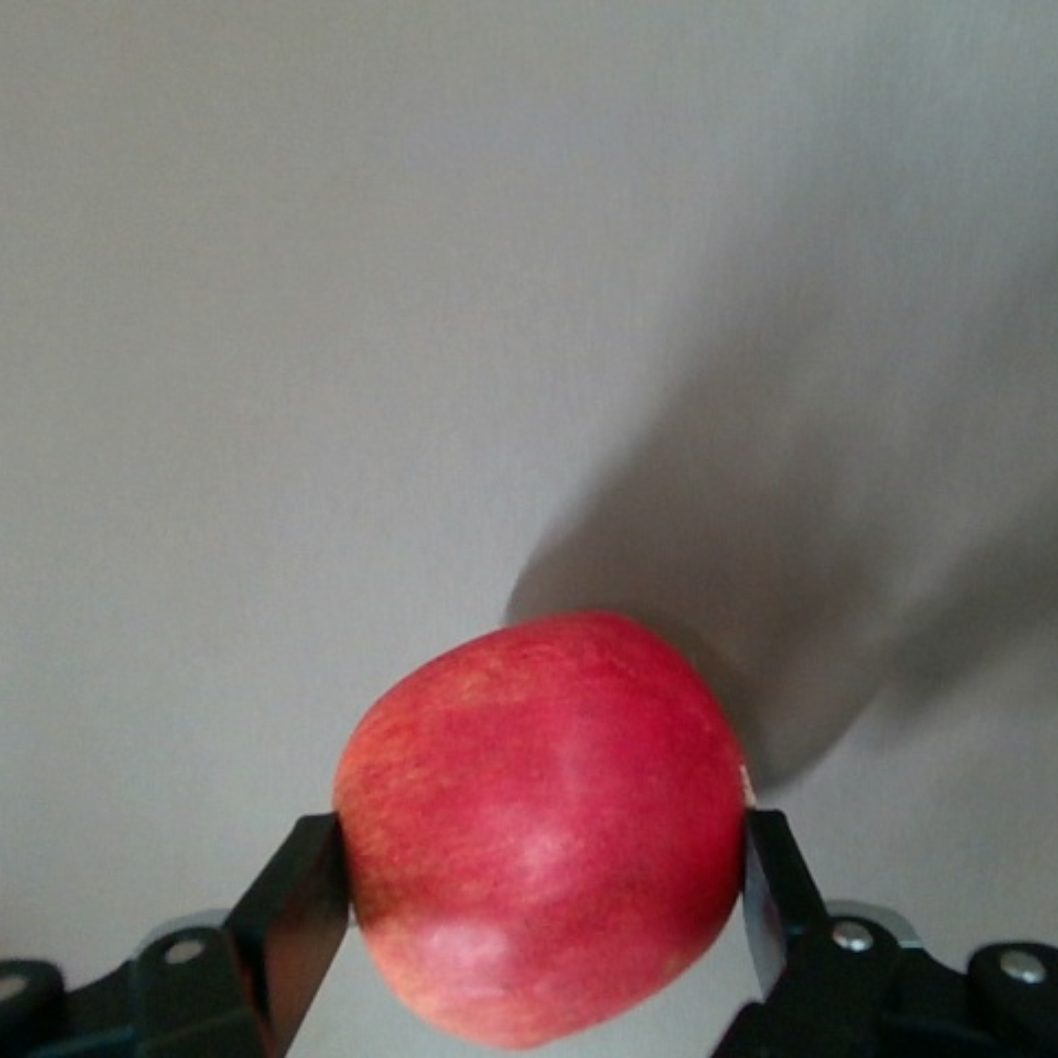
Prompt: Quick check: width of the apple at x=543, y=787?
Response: 6.9 cm.

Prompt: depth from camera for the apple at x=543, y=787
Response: 13.3 cm.

